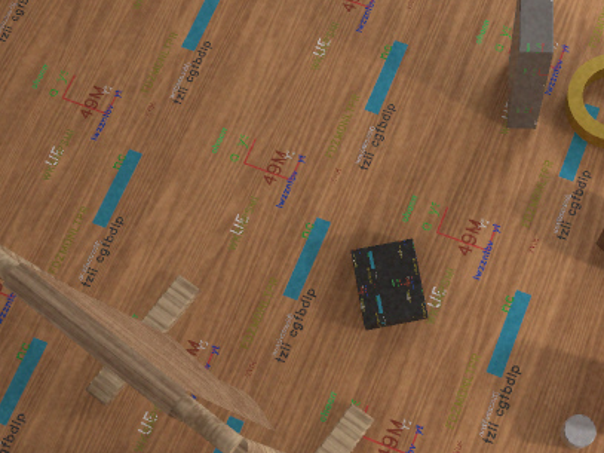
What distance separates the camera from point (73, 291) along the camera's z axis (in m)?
0.674

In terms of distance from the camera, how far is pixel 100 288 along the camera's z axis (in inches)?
40.19

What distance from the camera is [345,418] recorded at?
91.7 cm

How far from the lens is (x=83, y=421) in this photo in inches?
38.37

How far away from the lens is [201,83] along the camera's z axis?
3.560 feet

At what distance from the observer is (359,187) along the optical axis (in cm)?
101.0
